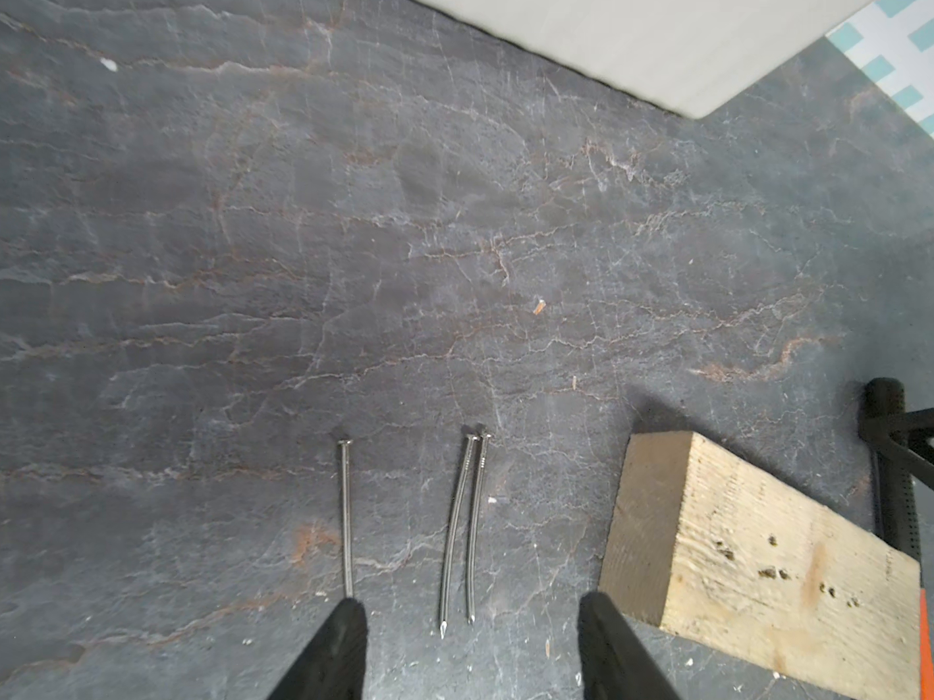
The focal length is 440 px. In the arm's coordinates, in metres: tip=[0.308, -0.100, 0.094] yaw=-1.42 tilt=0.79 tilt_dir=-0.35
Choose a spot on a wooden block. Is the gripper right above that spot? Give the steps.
Wooden block: at (738, 565)
Going straight down, the gripper lands at: (376, 557)
Offset right in the picture: about 0.152 m
Offset up in the picture: about -0.010 m
Picture right, in the arm's axes = (cos(yaw), sin(yaw)) = (cos(-1.42), sin(-1.42)) = (0.150, -0.989)
Picture up, in the arm's axes = (-sin(yaw), cos(yaw)) = (0.989, 0.150)
Move = offset right * picture right + offset up * picture up = 0.152 * (0.150, -0.989) + (-0.010) * (0.989, 0.150) = (0.013, -0.152) m
New position = tip + move = (0.308, -0.100) + (0.013, -0.152) = (0.321, -0.252) m
Length of the move = sqrt(0.013^2 + (-0.152)^2) = 0.153 m
Lined up (within 0.02 m)? 0.153 >= 0.02, so no
